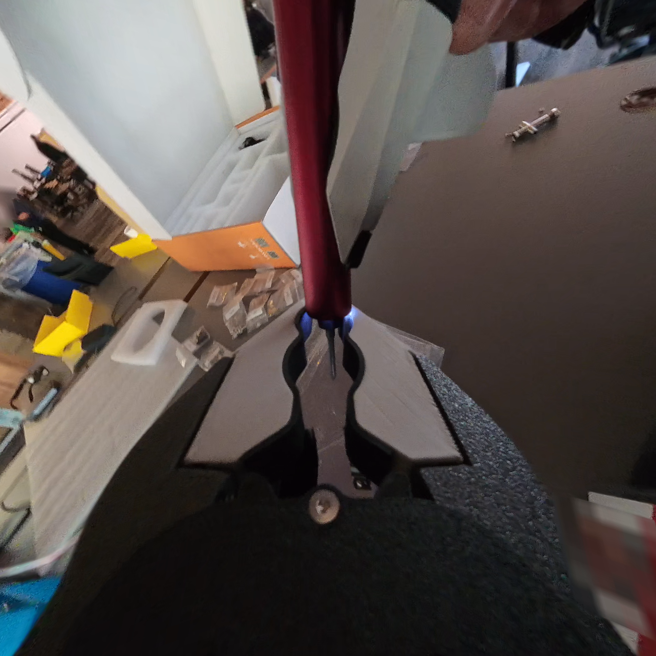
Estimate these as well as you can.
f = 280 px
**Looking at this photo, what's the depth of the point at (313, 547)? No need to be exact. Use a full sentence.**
The point at (313, 547) lies at roughly 5 centimetres from the camera.

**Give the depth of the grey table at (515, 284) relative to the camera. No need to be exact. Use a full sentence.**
Measured from the camera, the grey table at (515, 284) is 25 centimetres away.

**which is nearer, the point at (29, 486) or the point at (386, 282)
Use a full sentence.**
Depth-wise, of the point at (29, 486) and the point at (386, 282), the nearer is the point at (386, 282).

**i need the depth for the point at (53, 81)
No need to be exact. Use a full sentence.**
The estimated depth of the point at (53, 81) from the camera is 31 centimetres.

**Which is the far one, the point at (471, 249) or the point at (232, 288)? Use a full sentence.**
Between the point at (471, 249) and the point at (232, 288), the greater distance from the camera belongs to the point at (232, 288).

